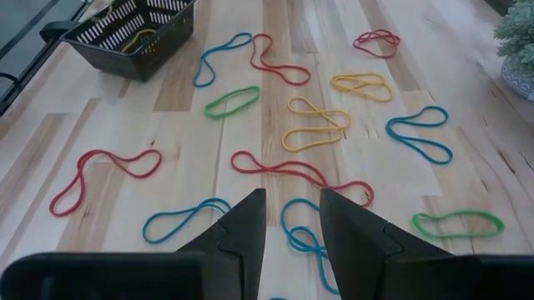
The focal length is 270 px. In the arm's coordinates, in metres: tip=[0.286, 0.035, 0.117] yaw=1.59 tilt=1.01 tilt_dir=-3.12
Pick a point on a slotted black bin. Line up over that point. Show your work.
Slotted black bin: pixel (98, 37)
Where the gripper would land: (281, 276)
Gap right in the picture ≈ -0.248 m
Gap up in the picture ≈ 0.300 m
Picture right, in the arm's axes = (cos(yaw), sin(yaw)) = (cos(1.59), sin(1.59)) = (-0.019, 1.000)
Picture up, in the arm's axes = (-sin(yaw), cos(yaw)) = (-1.000, -0.019)
Move = gap right × picture right + gap up × picture up = -0.248 × (-0.019, 1.000) + 0.300 × (-1.000, -0.019) = (-0.295, -0.254) m
Target = tip + move = (0.286, 0.035) + (-0.295, -0.254) = (-0.009, -0.219) m
Distance to move = √((-0.295)² + (-0.254)²) = 0.389 m
Already lined up (within 0.02 m)? 0.389 ≥ 0.02, so no
